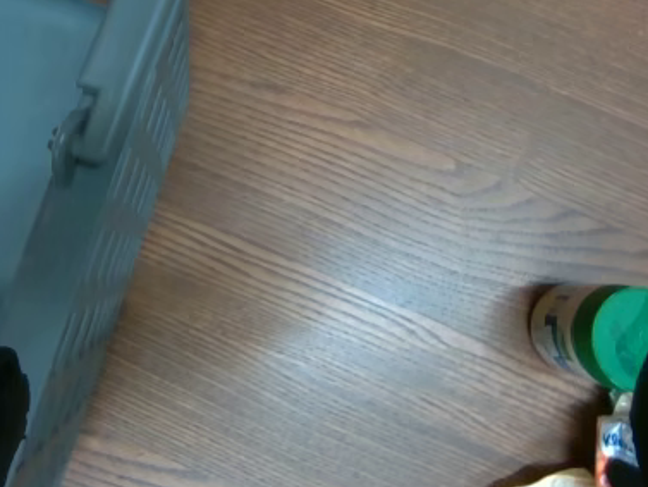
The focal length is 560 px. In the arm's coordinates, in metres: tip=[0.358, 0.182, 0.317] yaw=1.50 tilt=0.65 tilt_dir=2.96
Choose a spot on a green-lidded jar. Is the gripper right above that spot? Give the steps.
Green-lidded jar: pixel (599, 326)
Where the gripper would land: (261, 310)
Error right in the image ≈ 0.206 m
Error up in the image ≈ -0.003 m
Image right, in the arm's axes = (cos(yaw), sin(yaw)) = (cos(1.50), sin(1.50)) = (0.071, 0.997)
Image up, in the arm's axes = (-sin(yaw), cos(yaw)) = (-0.997, 0.071)
Move = error right * image right + error up * image up = 0.206 * (0.071, 0.997) + (-0.003) * (-0.997, 0.071) = (0.018, 0.205) m
New position = tip + move = (0.358, 0.182) + (0.018, 0.205) = (0.376, 0.387) m
Length of the move = sqrt(0.018^2 + 0.205^2) = 0.206 m
Lined up (within 0.02 m)? 0.206 >= 0.02, so no
